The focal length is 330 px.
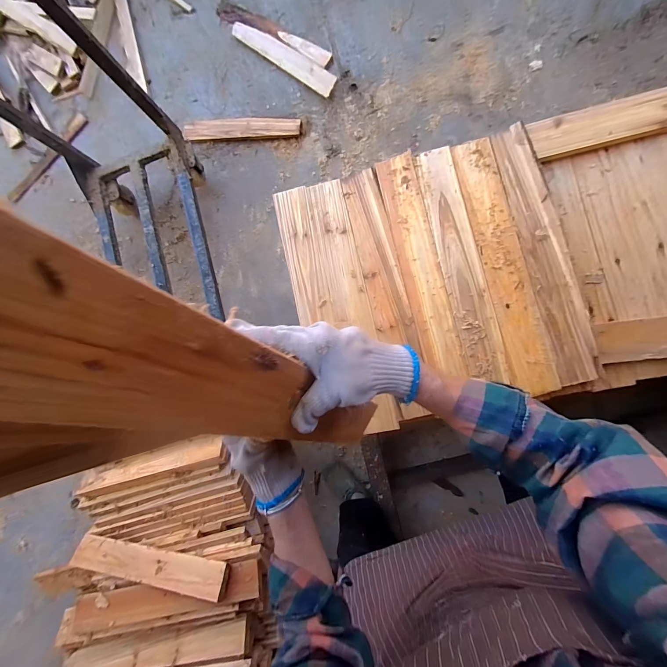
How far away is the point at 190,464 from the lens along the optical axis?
91.3cm

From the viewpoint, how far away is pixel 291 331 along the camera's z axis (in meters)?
0.300

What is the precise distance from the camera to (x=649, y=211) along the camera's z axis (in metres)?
0.603

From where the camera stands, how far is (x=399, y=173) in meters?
0.634

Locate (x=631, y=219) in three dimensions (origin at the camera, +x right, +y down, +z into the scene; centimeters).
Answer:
(55.5, -21.2, 60.7)

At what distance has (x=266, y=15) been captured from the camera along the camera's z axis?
4.117 ft

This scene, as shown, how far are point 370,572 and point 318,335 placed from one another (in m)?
0.545

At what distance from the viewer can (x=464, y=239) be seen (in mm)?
609

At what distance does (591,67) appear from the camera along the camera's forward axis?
1120 mm

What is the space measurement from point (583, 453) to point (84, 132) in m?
1.887

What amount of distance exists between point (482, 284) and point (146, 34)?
169.7 centimetres

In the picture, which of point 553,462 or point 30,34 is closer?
point 553,462

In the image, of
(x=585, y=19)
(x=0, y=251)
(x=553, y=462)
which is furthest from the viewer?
(x=585, y=19)

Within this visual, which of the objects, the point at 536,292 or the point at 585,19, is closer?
the point at 536,292

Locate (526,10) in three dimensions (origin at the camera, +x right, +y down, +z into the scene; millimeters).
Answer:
(677, -1134, 1144)

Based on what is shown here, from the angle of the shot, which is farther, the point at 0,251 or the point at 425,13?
the point at 425,13

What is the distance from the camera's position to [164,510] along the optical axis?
0.886 metres

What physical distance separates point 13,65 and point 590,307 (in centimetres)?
227.9

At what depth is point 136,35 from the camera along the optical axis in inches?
52.30

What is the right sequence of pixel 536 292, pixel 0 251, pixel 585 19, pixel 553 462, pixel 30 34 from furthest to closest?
pixel 30 34 → pixel 585 19 → pixel 536 292 → pixel 553 462 → pixel 0 251

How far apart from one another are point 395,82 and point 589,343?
1150mm

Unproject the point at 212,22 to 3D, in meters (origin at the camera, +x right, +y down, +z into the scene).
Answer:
(-0.486, -1.243, 1.301)

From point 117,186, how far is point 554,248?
1372 millimetres
